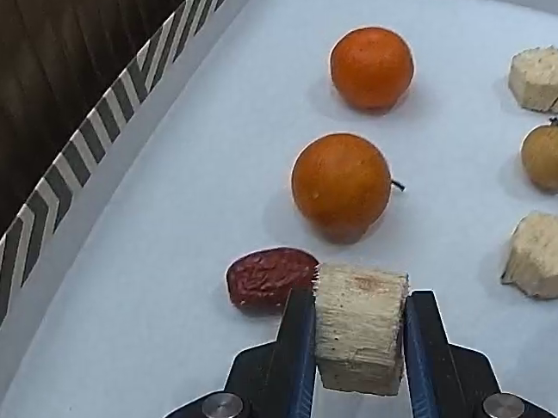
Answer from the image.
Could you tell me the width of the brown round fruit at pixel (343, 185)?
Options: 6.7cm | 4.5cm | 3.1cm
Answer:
3.1cm
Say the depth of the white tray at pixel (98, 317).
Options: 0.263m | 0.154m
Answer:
0.154m
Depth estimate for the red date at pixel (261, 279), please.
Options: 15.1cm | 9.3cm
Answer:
15.1cm
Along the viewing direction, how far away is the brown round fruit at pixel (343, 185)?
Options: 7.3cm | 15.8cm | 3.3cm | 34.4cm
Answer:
15.8cm
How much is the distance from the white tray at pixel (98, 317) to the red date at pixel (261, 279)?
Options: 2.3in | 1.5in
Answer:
2.3in
